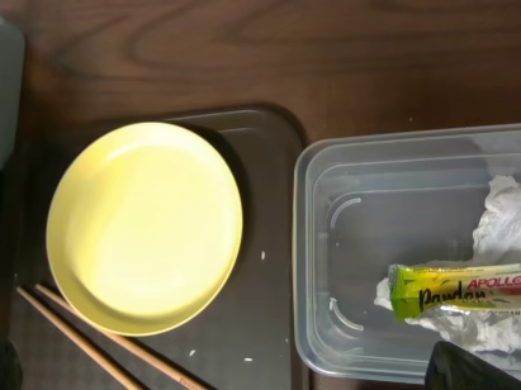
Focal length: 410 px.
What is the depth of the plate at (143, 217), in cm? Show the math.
Physical span ≈ 18.7 cm
Edge pixels: (144, 123), (144, 334)
Apparent span = 334 - 123 = 211 px
Depth = focal length × physical span / apparent span = 410 × 18.7 / 211 = 36.3 cm
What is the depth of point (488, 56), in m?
0.317
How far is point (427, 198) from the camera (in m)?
0.310
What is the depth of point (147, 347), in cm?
35.6
